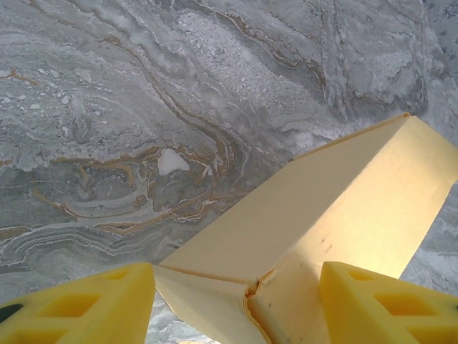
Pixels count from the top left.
To grasp the box at pixel <343, 194>, the jaws have to slide right.
Along the gripper's pointing direction, the box at pixel <343, 194> lies ahead of the fingertips by 0.03 metres.
